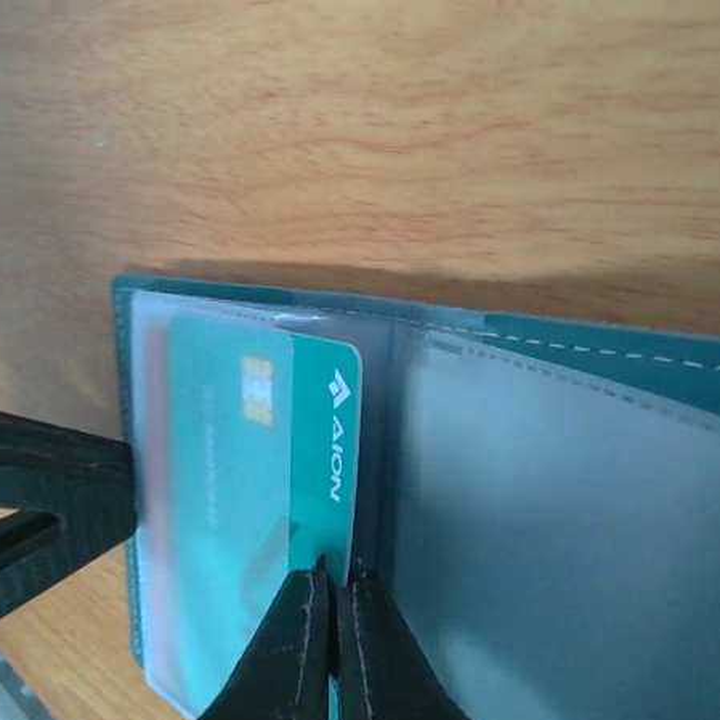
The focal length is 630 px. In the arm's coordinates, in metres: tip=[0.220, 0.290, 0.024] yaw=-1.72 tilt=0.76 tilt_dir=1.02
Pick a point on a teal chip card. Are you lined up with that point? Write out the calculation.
Teal chip card: at (239, 483)
Going straight down, the gripper lands at: (333, 603)
Gap right in the image ≈ -0.024 m
Gap up in the image ≈ 0.014 m
Image right, in the arm's axes = (cos(yaw), sin(yaw)) = (cos(-1.72), sin(-1.72)) = (-0.149, -0.989)
Image up, in the arm's axes = (-sin(yaw), cos(yaw)) = (0.989, -0.149)
Move = gap right · image right + gap up · image up = -0.024 · (-0.149, -0.989) + 0.014 · (0.989, -0.149) = (0.017, 0.022) m
New position = tip + move = (0.220, 0.290) + (0.017, 0.022) = (0.237, 0.312) m
Distance to move = √(0.017² + 0.022²) = 0.028 m
Lined up (within 0.02 m)? 0.028 ≥ 0.02, so no
